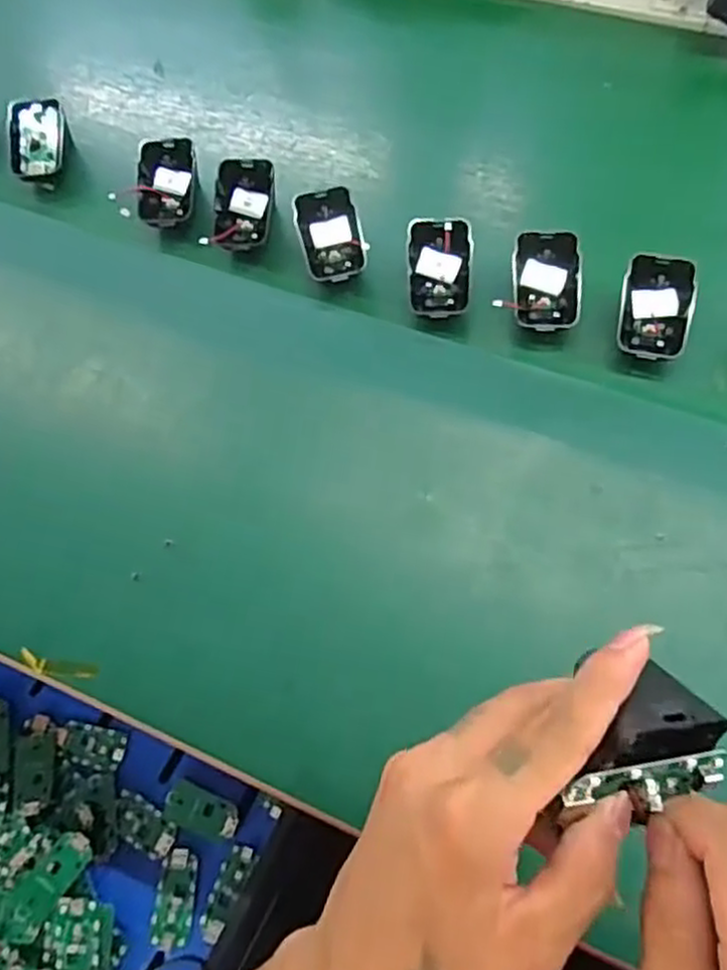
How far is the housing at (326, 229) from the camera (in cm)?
53.6
